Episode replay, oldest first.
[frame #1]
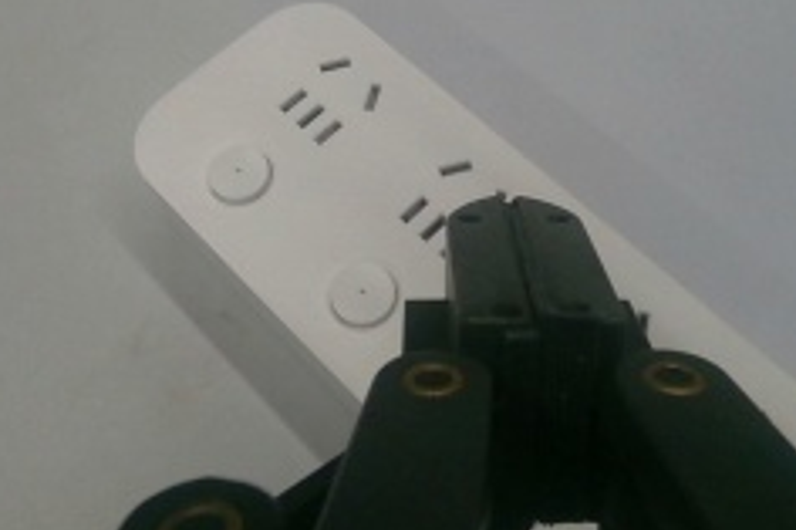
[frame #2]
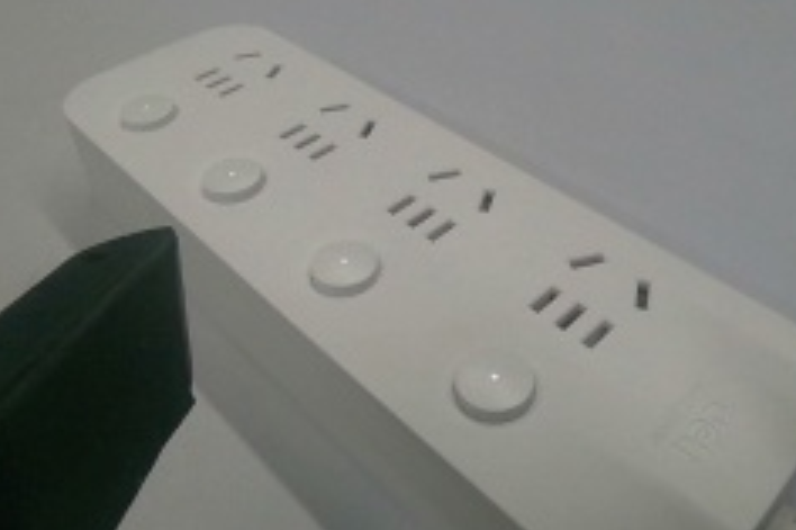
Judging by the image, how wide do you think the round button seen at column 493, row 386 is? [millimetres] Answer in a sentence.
That'd be about 14mm.
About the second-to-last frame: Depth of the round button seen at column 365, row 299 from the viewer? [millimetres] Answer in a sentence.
The round button seen at column 365, row 299 sits about 159mm away.
